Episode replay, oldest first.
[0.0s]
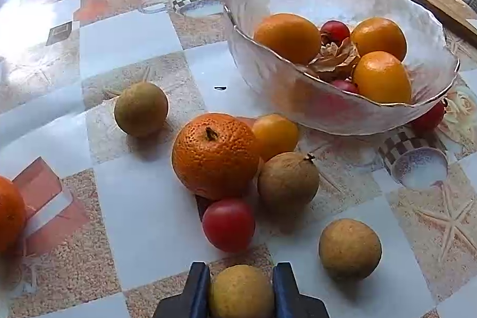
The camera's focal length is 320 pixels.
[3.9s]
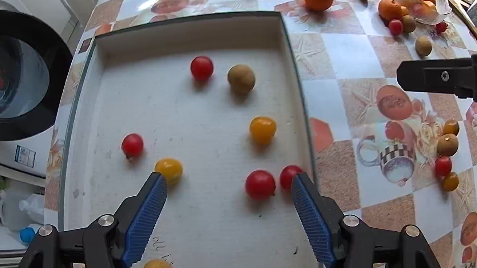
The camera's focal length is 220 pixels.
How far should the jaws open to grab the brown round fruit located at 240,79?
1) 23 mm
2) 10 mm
1)
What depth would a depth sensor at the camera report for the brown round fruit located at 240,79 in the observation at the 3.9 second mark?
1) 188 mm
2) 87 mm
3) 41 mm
1)
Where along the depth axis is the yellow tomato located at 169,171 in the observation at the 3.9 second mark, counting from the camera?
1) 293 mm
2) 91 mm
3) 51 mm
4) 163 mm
4)
